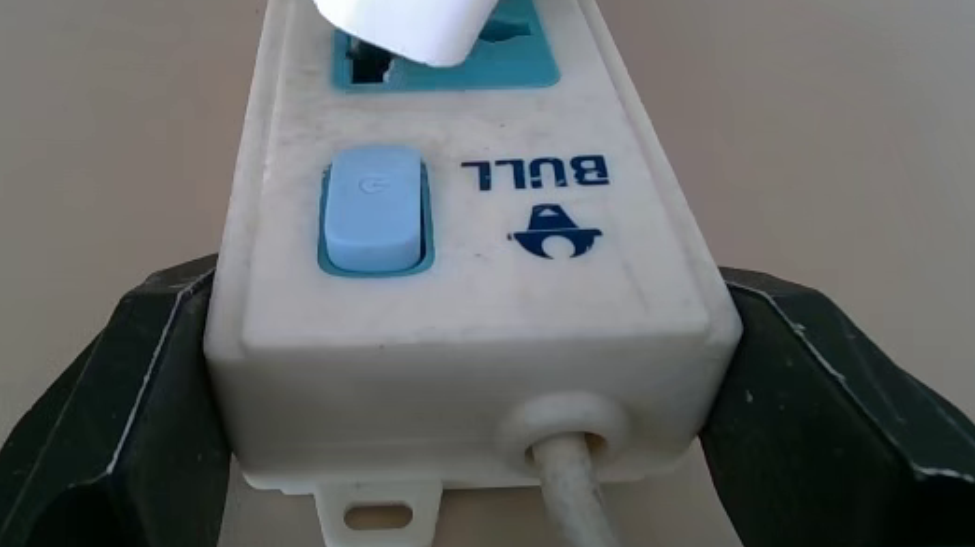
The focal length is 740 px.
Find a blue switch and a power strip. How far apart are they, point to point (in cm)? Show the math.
Blue switch: pixel (374, 236), depth: about 7.8 cm
Power strip: pixel (561, 303), depth: about 7.6 cm
Difference in the image plane: about 2.0 cm
Depth difference = 7.8 - 7.6 = 0.2 cm
Straight-line distance = sqrt(difference in the image plane^2 + depth difference^2) = sqrt(2.0^2 + 0.2^2) = 2.0 cm
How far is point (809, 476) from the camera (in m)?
0.067
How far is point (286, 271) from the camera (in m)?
0.079
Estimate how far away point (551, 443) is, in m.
0.080
